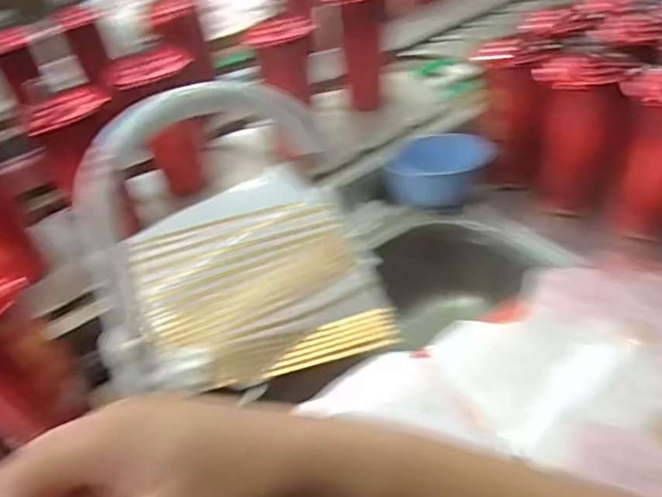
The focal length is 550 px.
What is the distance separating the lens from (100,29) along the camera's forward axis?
2.417ft

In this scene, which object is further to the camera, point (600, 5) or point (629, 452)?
point (600, 5)

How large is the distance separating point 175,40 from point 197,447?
63.9 cm

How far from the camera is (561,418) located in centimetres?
45.2

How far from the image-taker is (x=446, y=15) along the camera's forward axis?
41.18 inches

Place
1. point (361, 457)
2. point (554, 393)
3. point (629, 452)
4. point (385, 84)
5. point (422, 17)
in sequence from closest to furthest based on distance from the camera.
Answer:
1. point (361, 457)
2. point (629, 452)
3. point (554, 393)
4. point (385, 84)
5. point (422, 17)

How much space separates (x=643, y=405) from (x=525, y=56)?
35.9 cm

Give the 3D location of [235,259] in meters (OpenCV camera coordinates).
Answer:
(-0.108, 0.012, 0.626)

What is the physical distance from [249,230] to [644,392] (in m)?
0.42

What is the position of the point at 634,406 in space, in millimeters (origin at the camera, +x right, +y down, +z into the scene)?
(246, 128, 449)

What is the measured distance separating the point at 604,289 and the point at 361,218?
0.28m

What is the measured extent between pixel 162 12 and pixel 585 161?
21.48 inches

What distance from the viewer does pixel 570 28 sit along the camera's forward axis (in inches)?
24.66

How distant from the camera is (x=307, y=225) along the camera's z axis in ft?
2.17

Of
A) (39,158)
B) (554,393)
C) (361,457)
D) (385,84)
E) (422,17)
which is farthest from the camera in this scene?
(422,17)

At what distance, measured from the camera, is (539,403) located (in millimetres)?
465

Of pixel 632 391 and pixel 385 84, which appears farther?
pixel 385 84

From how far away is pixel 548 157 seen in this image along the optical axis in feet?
2.02

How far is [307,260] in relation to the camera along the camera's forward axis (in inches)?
25.51

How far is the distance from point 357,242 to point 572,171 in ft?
0.83

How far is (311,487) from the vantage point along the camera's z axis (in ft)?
0.65

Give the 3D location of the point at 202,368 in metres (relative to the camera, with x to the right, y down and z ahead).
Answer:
(-0.116, 0.108, 0.502)

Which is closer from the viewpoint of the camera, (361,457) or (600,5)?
(361,457)
